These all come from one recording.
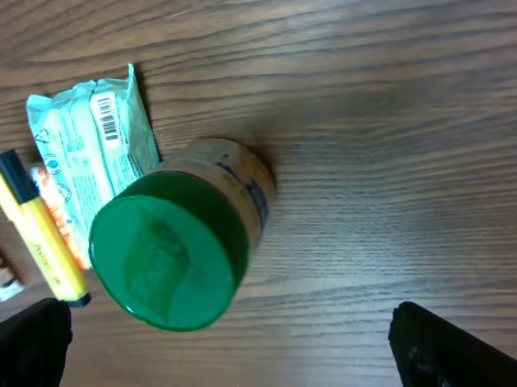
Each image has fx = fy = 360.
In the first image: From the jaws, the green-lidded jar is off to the left as seen in the photo.
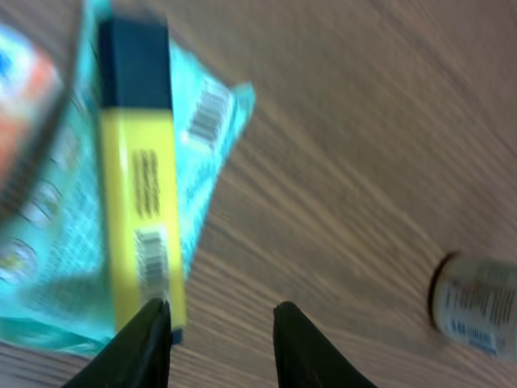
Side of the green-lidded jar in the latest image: right.
